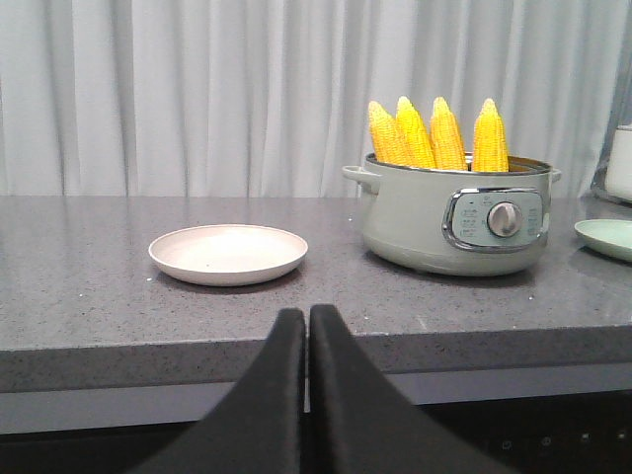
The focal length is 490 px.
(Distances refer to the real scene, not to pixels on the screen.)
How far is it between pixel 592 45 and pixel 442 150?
25.17 inches

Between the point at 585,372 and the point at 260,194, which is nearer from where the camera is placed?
the point at 585,372

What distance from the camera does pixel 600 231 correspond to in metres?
0.80

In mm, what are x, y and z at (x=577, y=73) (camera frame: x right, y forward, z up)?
(586, 1077, 308)

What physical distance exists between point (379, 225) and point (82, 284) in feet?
1.16

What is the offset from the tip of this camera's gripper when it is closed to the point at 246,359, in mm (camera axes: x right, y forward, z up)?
(-56, 325, -102)

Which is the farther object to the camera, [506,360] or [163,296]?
[163,296]

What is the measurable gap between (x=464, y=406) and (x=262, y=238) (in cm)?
33.6

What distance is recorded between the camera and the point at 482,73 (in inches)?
41.38

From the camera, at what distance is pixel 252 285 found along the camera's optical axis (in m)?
0.56

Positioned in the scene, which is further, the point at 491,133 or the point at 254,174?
the point at 254,174

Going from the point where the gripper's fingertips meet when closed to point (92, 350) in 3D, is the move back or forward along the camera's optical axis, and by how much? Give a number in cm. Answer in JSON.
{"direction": "forward", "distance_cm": 30.1}

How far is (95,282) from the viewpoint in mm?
556

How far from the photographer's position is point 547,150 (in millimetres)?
1119

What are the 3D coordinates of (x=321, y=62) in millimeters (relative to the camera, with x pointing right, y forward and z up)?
(28, 1013, 315)

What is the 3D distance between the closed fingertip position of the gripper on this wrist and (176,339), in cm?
34.7

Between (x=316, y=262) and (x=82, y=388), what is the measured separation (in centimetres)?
31.1

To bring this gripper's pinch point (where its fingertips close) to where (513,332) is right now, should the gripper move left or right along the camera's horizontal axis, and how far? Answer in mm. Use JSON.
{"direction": "right", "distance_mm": 196}

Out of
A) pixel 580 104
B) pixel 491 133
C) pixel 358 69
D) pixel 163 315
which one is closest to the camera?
pixel 163 315

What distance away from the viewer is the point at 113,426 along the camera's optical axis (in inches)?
17.65

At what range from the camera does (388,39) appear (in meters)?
1.01

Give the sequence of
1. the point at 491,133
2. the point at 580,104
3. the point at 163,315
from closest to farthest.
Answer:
1. the point at 163,315
2. the point at 491,133
3. the point at 580,104

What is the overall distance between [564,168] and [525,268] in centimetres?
65.4

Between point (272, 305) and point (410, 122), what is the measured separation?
1.183ft

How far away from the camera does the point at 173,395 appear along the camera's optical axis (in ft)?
1.48

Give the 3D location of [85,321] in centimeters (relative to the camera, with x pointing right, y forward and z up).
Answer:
(-21.0, 46.5, -10.1)

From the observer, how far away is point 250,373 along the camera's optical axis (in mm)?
87
